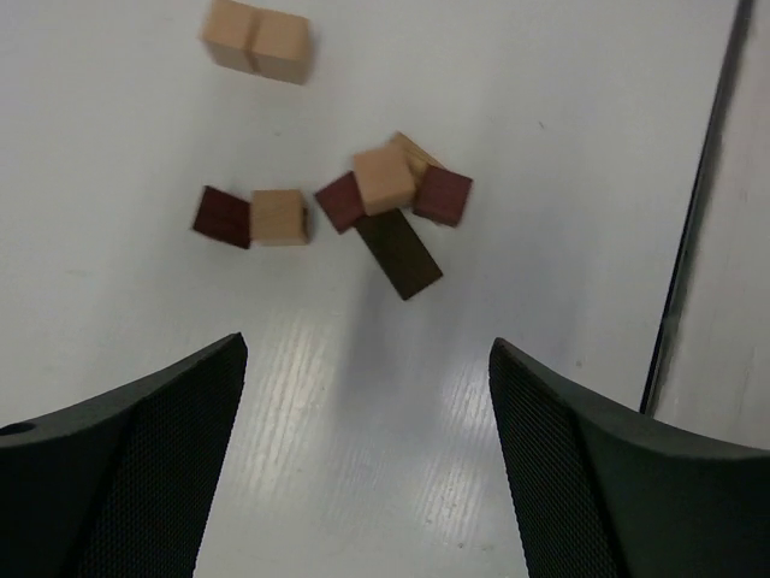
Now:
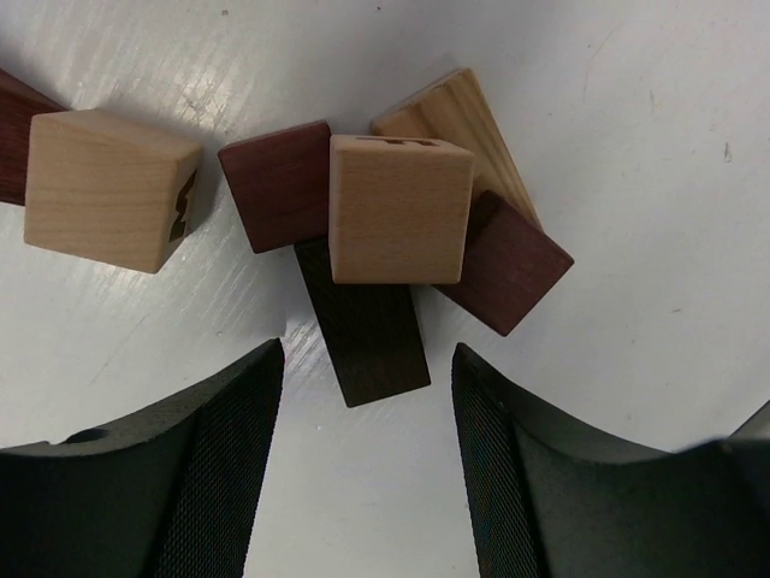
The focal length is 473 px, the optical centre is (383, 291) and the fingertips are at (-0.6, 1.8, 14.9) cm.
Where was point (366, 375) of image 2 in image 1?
[407, 278]
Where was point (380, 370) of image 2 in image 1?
[413, 273]
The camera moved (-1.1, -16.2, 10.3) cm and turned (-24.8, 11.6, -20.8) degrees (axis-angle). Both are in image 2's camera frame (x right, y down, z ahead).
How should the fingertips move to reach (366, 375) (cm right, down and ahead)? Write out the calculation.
Same point in image 1: (407, 278)
Lens distortion: small
Without the rotation = (407, 278) rotated by (24.8, -11.6, 20.8) degrees = (353, 52)
Shift in y = 52 - 375 = -323 px
Pixels from centre = 52 - 291 = -239 px
Depth = (focal length * move down - pixels from centre * move ahead) / shift = (473 * (-16.2) - (-239) * 10.3) / (-323) = (-7662.6 - (-2461.7)) / (-323) = -5200.9 / (-323) = 16.1 cm
Right of the camera = (x - centre x) * depth / focal length = (366 - 383) * 16.1 / 473 = -0.6 cm
Down from the camera = (y - centre y) * depth / focal length = (375 - 291) * 16.1 / 473 = 2.9 cm
From the fingertips = (right, down, depth) - fingertips = (-0.6, 2.9, 16.1) - (-0.6, 1.8, 14.9) = (0.0, 1.1, 1.2) cm
Would closing now pinch that exact spot? maybe
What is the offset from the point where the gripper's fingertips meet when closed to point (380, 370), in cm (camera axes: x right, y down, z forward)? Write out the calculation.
Same point in image 1: (413, 273)
Lens distortion: small
Without the rotation = (413, 273) rotated by (24.8, -11.6, 20.8) degrees = (361, 49)
Shift in y = 49 - 370 = -321 px
Pixels from centre = 49 - 291 = -242 px
Depth = (focal length * move down - pixels from centre * move ahead) / shift = (473 * (-16.2) - (-242) * 10.3) / (-321) = (-7662.6 - (-2492.6)) / (-321) = -5170 / (-321) = 16.1 cm
Right of the camera = (x - centre x) * depth / focal length = (380 - 383) * 16.1 / 473 = -0.1 cm
Down from the camera = (y - centre y) * depth / focal length = (370 - 291) * 16.1 / 473 = 2.7 cm
From the fingertips = (right, down, depth) - fingertips = (-0.1, 2.7, 16.1) - (-0.6, 1.8, 14.9) = (0.5, 0.9, 1.2) cm
Would closing now pinch that exact spot? maybe
